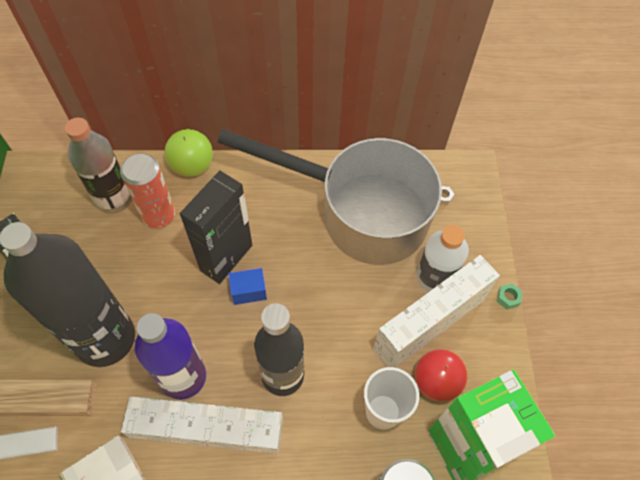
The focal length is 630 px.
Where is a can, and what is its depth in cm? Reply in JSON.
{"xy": [148, 190], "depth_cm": 88.8}
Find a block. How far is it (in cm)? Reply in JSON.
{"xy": [247, 286], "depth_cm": 90.3}
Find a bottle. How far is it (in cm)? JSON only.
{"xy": [97, 167], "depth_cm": 88.9}
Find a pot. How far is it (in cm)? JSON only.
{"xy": [367, 194], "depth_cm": 101.8}
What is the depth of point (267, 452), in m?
0.832
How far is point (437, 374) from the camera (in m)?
0.823
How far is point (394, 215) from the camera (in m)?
1.000
